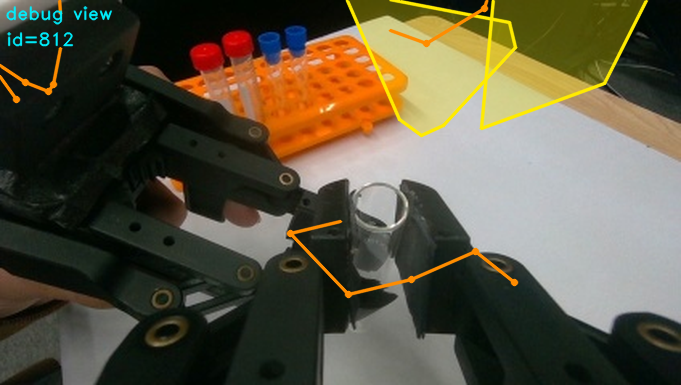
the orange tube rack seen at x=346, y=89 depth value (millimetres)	339
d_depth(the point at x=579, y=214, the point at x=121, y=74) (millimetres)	162
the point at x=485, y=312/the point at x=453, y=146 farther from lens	point at x=453, y=146
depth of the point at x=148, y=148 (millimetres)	125
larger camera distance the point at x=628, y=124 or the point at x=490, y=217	point at x=628, y=124
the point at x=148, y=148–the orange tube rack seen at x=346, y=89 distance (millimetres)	242
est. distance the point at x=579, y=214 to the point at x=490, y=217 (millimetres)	71
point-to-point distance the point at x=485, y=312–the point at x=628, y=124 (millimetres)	447
